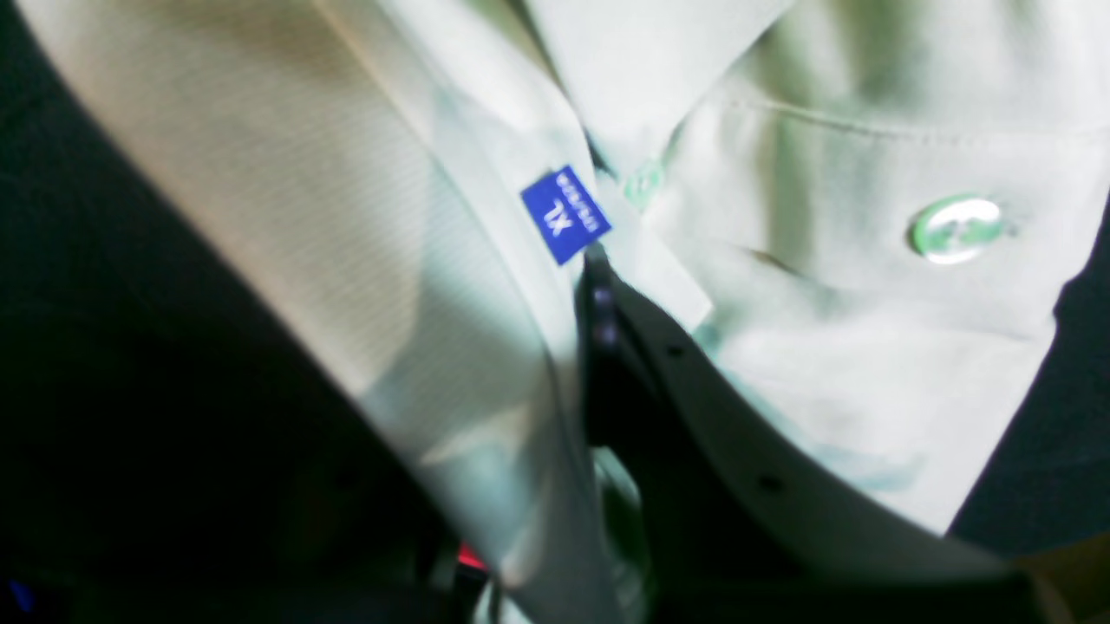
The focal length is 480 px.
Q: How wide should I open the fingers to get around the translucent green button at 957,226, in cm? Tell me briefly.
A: The width of the translucent green button at 957,226 is 2.4 cm.
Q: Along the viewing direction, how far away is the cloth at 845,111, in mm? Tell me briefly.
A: From the lens, the cloth at 845,111 is about 120 mm away.
